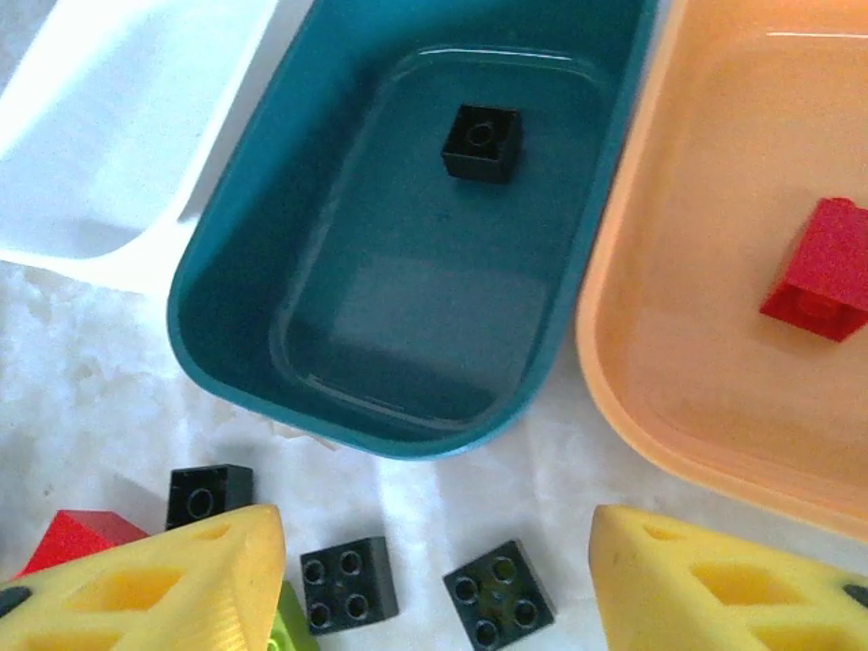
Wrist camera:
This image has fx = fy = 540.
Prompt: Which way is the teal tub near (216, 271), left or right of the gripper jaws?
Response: left

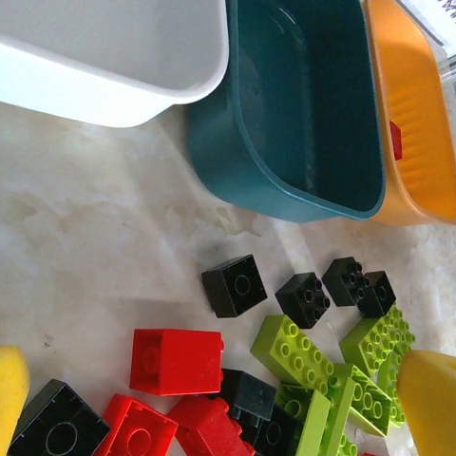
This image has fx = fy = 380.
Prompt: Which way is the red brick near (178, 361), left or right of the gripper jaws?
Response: left

